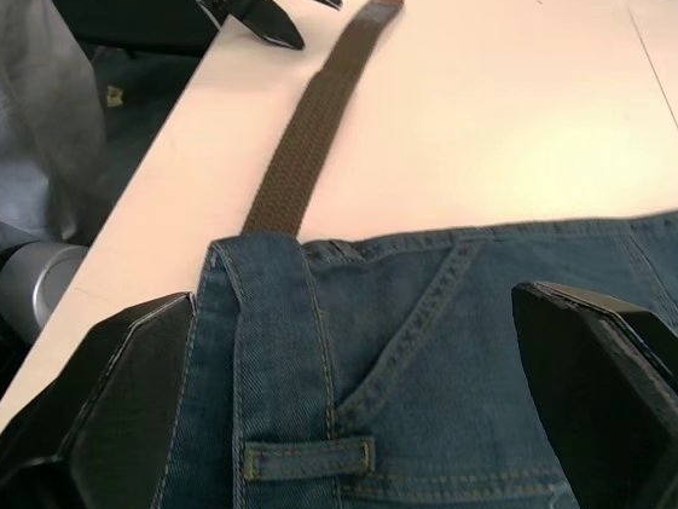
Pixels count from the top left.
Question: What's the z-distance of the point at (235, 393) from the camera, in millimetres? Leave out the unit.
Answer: 205

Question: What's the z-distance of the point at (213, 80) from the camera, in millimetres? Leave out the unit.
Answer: 358

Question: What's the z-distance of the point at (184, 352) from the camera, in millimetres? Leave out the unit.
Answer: 95

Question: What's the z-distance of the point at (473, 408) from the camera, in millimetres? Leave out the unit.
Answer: 211

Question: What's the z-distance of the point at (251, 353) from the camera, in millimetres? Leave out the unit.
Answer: 216

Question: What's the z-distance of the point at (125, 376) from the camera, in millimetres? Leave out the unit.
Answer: 67

